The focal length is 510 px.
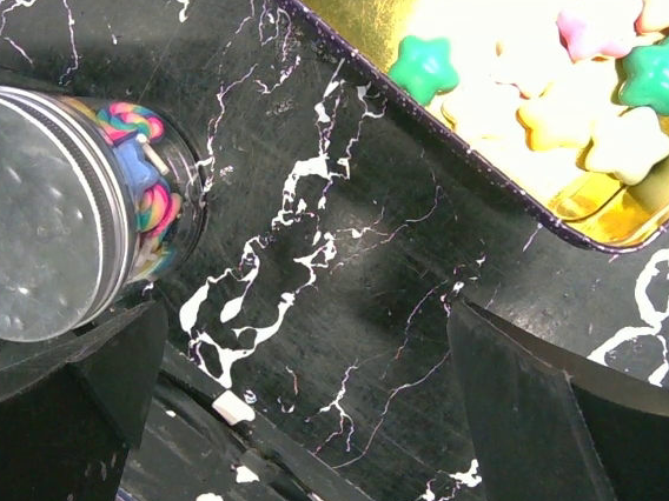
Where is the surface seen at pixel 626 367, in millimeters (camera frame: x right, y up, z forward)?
(109, -44, 195)

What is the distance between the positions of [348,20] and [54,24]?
0.13 m

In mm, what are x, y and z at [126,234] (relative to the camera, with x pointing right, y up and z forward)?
(-67, 5, 162)

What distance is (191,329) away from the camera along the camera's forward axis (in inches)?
9.07

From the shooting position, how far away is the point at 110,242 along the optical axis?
0.15 m

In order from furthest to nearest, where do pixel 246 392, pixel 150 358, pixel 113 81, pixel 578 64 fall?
pixel 246 392 > pixel 113 81 > pixel 578 64 > pixel 150 358

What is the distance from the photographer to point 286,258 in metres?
0.21

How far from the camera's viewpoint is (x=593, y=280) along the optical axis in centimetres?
19.0

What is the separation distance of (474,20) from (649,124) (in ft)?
0.21

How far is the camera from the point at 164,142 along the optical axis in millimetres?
195

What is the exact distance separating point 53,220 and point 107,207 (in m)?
0.02

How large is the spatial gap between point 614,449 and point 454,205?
13.1 cm

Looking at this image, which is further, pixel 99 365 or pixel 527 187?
pixel 527 187

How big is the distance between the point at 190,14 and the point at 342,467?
203 millimetres

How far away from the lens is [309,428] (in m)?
0.23

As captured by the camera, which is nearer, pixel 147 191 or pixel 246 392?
pixel 147 191

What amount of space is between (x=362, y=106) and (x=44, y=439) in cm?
15.1

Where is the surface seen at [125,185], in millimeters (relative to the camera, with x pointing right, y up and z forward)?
(-67, 21, 161)

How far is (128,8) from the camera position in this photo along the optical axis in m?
0.20

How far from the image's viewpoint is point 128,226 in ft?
0.53

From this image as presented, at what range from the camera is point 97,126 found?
0.541ft

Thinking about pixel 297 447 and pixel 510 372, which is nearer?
pixel 510 372

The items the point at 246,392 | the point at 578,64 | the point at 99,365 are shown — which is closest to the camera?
the point at 99,365
